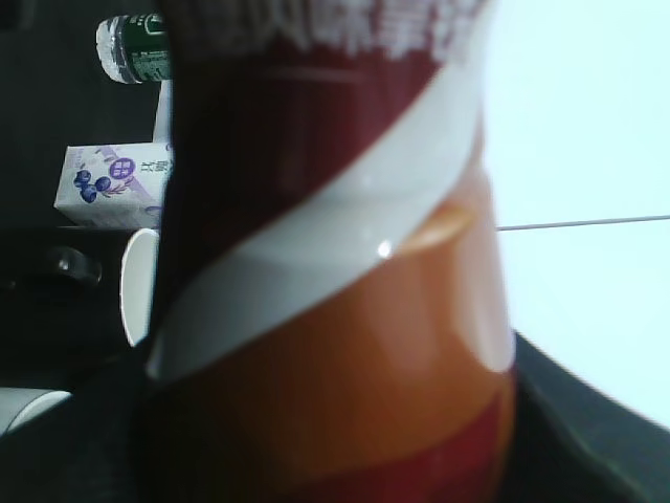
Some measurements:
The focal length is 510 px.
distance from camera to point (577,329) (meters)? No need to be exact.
0.39 m
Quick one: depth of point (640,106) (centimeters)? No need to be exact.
44 cm
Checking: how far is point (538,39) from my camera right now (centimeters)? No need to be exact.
47 cm
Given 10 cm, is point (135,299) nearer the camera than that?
No
